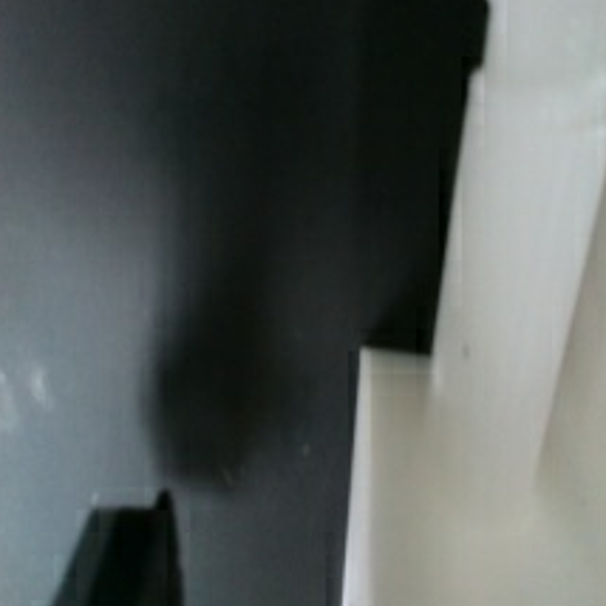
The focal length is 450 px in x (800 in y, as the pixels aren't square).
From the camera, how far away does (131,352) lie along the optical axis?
0.263 ft

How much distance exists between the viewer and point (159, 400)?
0.083m

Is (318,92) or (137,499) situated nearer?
(318,92)

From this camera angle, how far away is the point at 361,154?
2.63 inches

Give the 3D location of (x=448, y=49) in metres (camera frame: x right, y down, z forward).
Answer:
(0.020, -0.020, 0.062)

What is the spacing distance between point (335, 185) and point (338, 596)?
2.13 inches

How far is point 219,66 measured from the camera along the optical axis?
0.064m

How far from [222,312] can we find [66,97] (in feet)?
0.097

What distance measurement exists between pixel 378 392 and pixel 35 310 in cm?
5.9

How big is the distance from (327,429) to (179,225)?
0.110ft

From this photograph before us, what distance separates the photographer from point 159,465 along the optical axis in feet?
0.289

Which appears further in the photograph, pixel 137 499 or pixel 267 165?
pixel 137 499

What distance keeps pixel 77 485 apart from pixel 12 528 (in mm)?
18

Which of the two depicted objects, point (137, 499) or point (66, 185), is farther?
point (137, 499)

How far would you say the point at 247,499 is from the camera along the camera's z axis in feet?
0.294

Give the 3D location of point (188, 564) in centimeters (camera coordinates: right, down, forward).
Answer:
(-2.4, 3.1, 9.6)

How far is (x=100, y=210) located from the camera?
72 mm

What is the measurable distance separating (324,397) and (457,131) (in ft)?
0.112

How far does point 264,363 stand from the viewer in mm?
79

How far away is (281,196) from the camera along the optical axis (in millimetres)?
70

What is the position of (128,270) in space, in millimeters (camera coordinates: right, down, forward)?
(-29, -3, 75)
